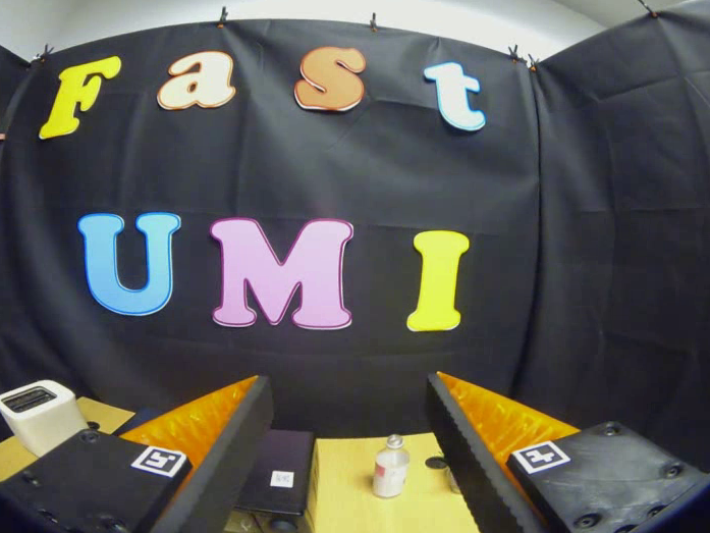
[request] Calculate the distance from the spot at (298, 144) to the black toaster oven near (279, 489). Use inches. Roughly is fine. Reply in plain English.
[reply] Close to 33 inches.
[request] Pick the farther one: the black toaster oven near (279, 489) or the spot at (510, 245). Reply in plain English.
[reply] The spot at (510, 245) is further.
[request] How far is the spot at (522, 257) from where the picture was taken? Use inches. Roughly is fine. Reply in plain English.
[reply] It's about 39 inches away.
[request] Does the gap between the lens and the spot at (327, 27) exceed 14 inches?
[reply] yes
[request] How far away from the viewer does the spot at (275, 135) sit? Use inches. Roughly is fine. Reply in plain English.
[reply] I'd say 31 inches.
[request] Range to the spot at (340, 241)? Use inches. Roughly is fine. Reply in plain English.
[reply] Roughly 33 inches from the viewpoint.
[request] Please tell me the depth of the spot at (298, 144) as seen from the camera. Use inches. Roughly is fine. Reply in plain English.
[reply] Approximately 32 inches.
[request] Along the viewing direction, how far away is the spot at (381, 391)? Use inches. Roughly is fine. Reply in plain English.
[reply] Around 35 inches.
